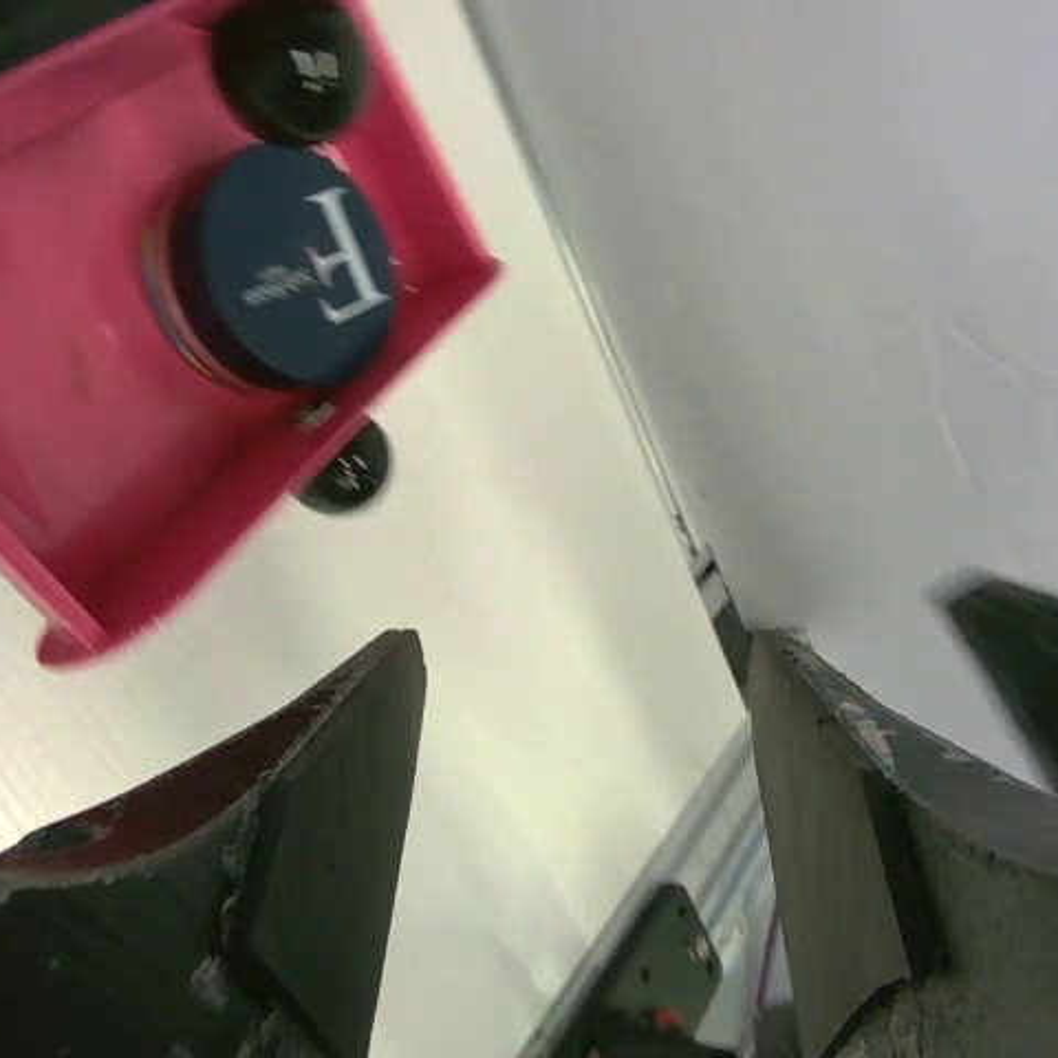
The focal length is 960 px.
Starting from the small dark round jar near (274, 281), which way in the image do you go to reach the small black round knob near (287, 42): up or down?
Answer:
up
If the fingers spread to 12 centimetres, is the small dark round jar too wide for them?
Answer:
no
